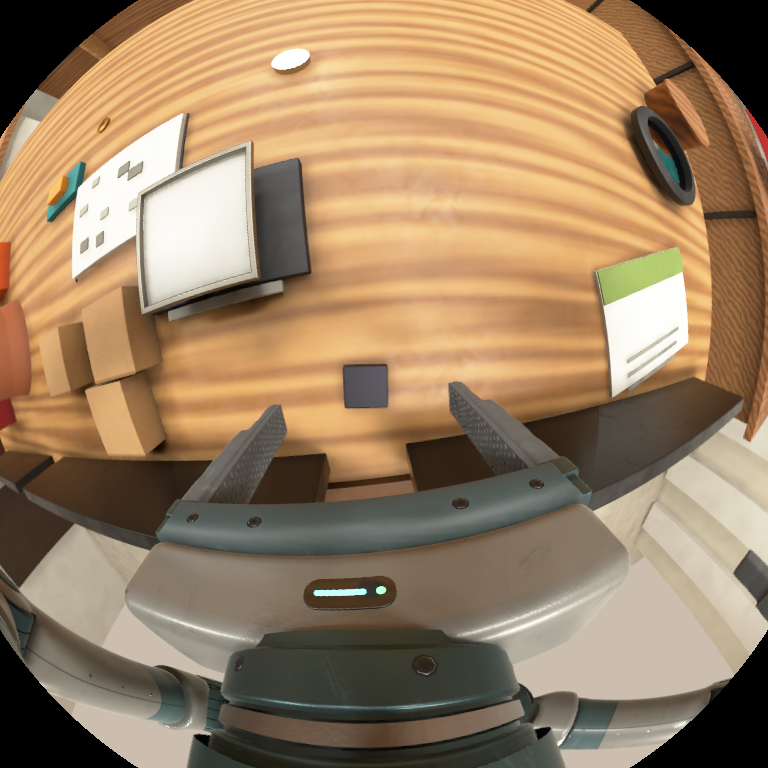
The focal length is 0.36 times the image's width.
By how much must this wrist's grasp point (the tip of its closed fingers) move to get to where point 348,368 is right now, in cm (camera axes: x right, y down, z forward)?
(-2.4, -3.5, 8.5)

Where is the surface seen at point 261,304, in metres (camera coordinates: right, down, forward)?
(-0.137, -0.089, 0.277)

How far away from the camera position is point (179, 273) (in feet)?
0.670

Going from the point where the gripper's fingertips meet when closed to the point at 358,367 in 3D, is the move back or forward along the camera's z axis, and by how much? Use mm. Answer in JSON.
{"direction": "forward", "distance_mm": 86}

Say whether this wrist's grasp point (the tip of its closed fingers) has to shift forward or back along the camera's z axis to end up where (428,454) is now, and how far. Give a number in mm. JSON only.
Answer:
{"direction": "forward", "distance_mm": 97}

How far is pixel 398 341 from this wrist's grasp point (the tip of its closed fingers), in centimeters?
11.6

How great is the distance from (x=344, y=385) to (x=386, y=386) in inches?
1.81

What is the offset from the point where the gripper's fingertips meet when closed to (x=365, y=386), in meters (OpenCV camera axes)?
(-0.006, -0.016, 0.092)

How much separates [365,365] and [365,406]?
0.046 meters

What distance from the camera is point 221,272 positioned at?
0.686 feet

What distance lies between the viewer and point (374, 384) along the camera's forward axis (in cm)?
29.9

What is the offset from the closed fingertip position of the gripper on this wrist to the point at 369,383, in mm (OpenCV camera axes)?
(-2, -19, 91)

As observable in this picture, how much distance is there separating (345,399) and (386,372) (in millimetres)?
54

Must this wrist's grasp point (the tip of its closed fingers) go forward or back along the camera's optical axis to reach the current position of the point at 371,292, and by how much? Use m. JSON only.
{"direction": "forward", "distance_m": 0.075}

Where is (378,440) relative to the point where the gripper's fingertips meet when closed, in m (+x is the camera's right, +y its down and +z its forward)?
(0.007, 0.051, 0.125)

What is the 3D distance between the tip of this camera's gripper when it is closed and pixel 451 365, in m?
0.144

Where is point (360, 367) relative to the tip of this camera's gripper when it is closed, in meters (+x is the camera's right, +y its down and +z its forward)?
(-0.011, -0.036, 0.086)

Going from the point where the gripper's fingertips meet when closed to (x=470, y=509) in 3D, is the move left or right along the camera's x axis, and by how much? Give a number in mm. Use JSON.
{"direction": "right", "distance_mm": 37}

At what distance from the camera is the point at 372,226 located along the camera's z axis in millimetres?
261

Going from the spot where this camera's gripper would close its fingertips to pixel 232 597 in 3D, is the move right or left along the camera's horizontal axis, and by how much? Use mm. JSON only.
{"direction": "left", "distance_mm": 19}
